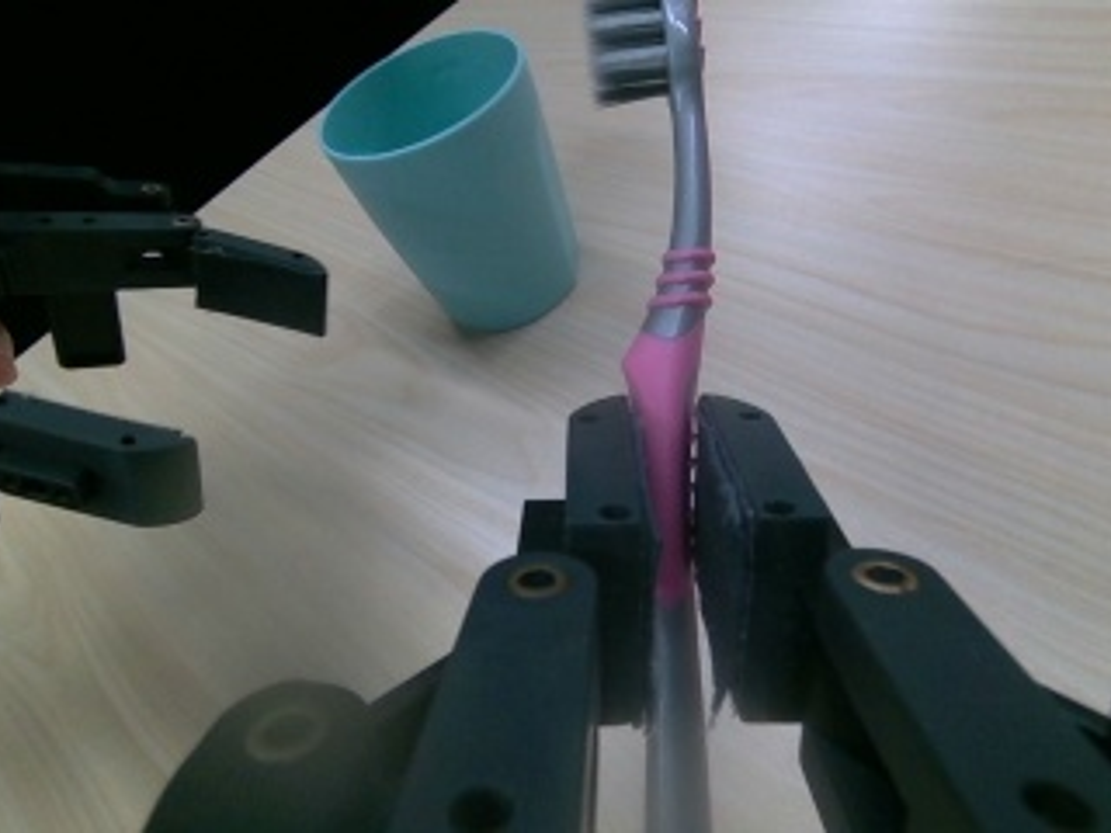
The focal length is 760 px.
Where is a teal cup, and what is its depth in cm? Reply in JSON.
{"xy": [435, 144], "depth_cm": 26.3}
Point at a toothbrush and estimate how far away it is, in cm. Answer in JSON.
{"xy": [637, 46], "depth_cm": 11.2}
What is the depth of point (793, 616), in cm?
7.6
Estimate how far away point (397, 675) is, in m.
0.253
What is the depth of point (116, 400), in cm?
40.8
